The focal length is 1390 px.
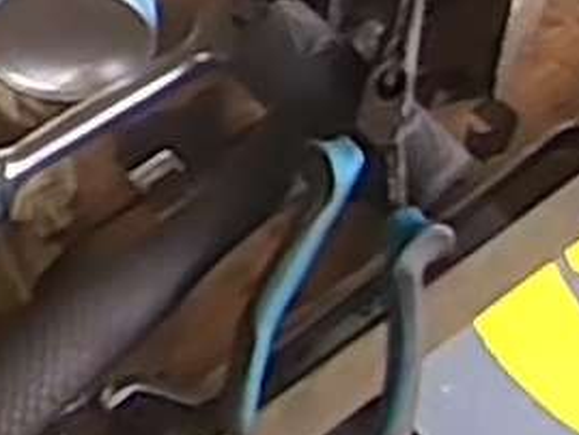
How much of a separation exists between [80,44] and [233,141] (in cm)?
6.8

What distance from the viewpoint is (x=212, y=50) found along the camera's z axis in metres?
0.520

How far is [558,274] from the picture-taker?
1.465 m

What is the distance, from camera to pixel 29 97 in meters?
0.524

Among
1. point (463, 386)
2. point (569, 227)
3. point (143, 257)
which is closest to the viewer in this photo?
point (143, 257)

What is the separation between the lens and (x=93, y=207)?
50.7 centimetres

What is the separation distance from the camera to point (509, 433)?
4.416 ft

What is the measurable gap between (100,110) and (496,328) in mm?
983

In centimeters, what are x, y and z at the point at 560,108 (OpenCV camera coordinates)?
(10.4, -4.2, 54.9)

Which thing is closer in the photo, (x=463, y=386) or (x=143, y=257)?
(x=143, y=257)

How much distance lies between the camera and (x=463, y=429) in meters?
1.333

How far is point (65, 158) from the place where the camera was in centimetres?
50.9

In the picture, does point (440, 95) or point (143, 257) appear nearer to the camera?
point (143, 257)

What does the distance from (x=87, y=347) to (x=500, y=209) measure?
0.171 m

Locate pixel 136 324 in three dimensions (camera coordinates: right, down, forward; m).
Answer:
(-0.047, 0.033, 0.426)

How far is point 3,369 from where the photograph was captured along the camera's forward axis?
409 mm

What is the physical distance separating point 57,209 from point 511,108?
0.579 ft

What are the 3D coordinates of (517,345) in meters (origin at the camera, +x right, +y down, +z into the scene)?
(0.228, 0.129, 1.435)

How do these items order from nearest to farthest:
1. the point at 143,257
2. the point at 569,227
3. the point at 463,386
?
the point at 143,257
the point at 569,227
the point at 463,386

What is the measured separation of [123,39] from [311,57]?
2.93 inches

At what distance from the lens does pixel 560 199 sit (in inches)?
19.43
